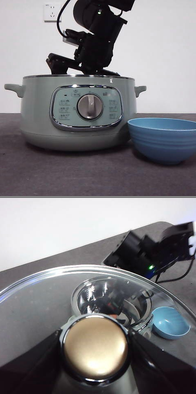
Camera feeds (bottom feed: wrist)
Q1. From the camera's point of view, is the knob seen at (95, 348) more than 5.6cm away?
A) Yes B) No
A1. A

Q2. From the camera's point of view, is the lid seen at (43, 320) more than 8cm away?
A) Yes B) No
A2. A

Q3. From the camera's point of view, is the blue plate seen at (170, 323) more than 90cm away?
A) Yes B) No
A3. B

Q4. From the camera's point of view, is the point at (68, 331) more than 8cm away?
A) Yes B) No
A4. A

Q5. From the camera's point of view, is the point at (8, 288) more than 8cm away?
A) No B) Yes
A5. B

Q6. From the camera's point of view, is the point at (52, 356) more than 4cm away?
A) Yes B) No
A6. A

